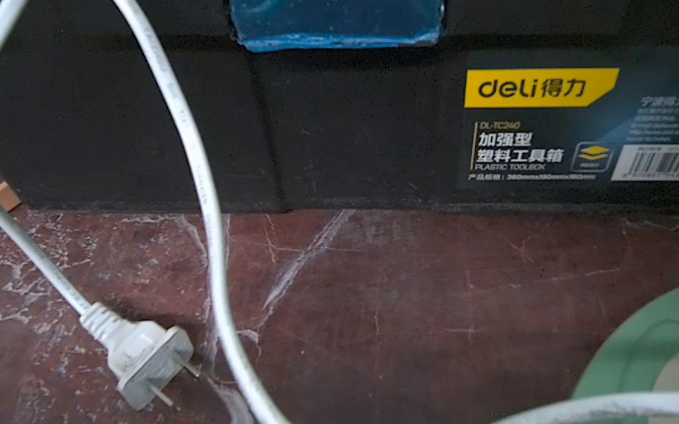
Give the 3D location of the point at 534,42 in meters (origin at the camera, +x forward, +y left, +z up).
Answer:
(0.170, -0.067, 0.054)

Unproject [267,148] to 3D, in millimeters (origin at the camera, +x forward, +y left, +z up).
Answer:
(220, 29, 25)

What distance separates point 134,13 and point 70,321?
139 millimetres

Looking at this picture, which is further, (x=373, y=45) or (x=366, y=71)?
(x=366, y=71)

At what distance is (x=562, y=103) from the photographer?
7.38 inches

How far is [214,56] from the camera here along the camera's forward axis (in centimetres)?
18.4

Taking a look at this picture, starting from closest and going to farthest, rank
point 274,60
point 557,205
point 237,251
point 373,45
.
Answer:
point 373,45 < point 274,60 < point 557,205 < point 237,251

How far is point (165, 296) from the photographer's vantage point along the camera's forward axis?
0.773ft

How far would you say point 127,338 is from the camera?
204 mm

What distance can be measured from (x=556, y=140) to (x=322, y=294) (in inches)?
4.51

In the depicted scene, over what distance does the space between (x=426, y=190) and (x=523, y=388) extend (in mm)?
87

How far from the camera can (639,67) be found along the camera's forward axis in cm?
17.2

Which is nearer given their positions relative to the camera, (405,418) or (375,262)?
(405,418)

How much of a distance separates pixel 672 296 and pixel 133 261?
0.230m

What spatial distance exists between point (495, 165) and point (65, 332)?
0.630 ft

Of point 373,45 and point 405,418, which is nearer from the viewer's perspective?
point 373,45

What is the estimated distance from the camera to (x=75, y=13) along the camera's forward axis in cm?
17.0

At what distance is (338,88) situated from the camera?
0.191m

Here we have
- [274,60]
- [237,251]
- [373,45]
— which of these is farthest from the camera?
[237,251]

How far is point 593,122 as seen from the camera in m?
0.193

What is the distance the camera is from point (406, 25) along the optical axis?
15.8cm

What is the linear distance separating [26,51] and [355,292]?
14.7 cm

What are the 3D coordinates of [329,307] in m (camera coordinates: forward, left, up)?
(0.223, 0.003, -0.038)
